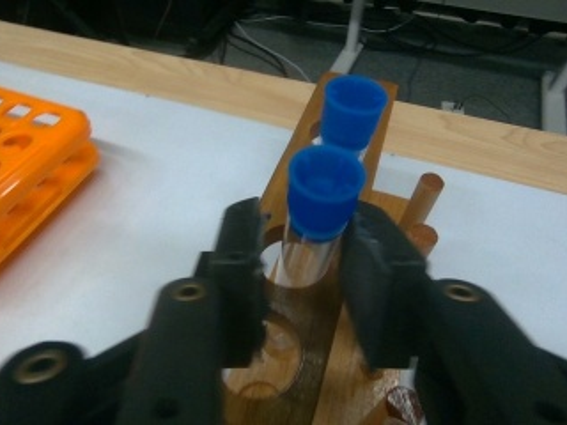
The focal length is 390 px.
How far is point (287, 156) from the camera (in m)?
0.143
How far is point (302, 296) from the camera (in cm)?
9.0
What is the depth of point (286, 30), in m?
1.759
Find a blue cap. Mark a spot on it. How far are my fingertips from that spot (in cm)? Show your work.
Where the fingertips would meet: at (293, 234), depth ≈ 11.2 cm
Blue cap: at (325, 170), depth ≈ 7.1 cm
Ahead = object depth − fingertip depth = 7.1 − 11.2 = -4.1 cm
Right of the fingertips ≈ 0.3 cm
Down from the fingertips ≈ -1.4 cm
Distance = √(ahead² + right² + down²) = √((-4.1)² + 0.3² + (-1.4)²) = 4.3 cm
